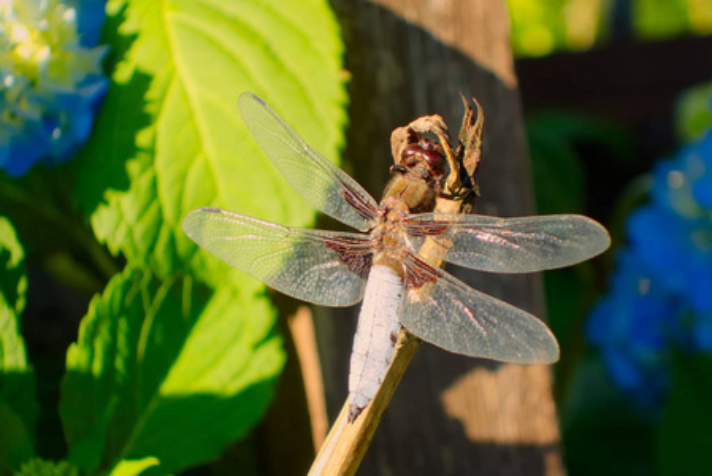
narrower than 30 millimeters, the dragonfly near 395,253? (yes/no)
No
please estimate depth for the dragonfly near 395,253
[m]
0.243 meters
